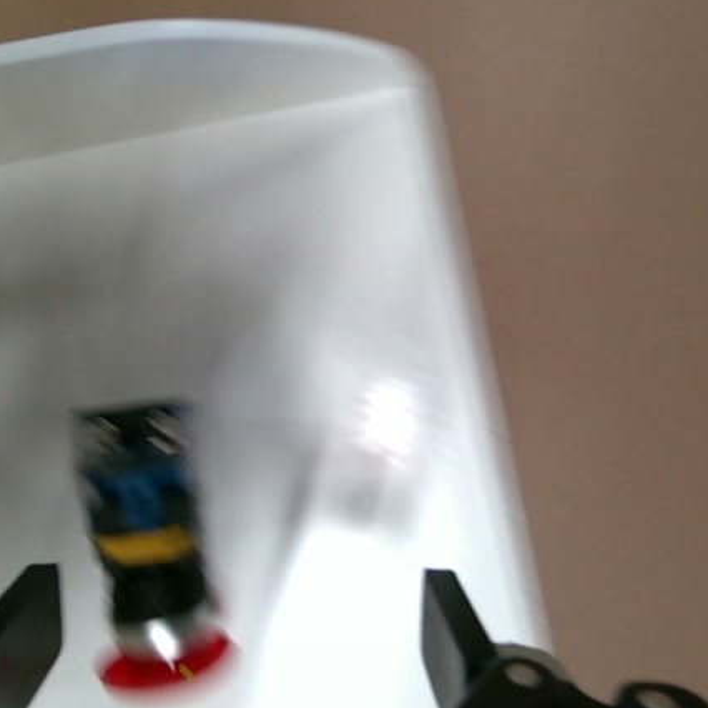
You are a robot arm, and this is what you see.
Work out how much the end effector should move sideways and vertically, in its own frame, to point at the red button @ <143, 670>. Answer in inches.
Move 1.3 in left and 1.6 in down.
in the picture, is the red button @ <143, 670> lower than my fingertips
Yes.
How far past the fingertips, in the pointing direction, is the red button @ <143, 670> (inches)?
Looks like 1.0 in.
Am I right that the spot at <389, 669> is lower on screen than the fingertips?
Yes.
